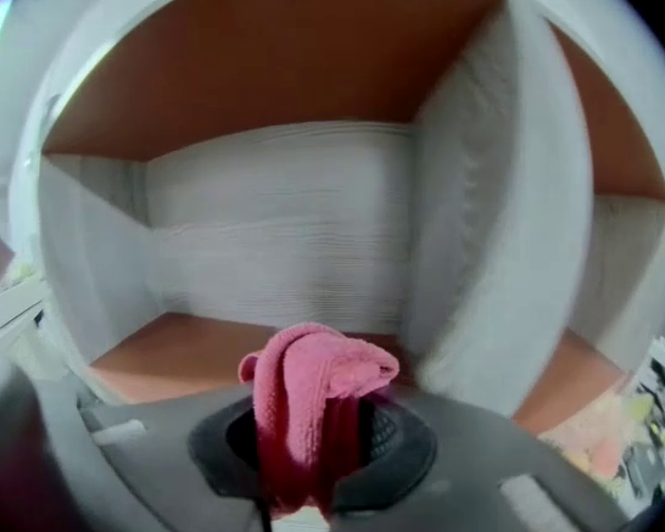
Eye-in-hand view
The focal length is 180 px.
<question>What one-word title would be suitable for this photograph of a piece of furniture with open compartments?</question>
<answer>Shelving</answer>
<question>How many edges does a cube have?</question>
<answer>Twelve edges</answer>
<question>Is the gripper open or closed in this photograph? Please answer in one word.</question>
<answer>Closed</answer>
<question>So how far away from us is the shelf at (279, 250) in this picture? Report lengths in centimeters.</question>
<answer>17</answer>
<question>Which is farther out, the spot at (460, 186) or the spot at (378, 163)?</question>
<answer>spot at (378, 163)</answer>
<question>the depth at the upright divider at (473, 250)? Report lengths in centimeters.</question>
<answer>8</answer>
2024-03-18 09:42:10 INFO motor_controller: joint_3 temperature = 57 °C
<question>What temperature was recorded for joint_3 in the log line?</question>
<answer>The recorded temperature of joint_3 was 57 °C.</answer>
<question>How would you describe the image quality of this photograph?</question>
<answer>The image is somewhat soft and shows noticeable wide-angle distortion.</answer>
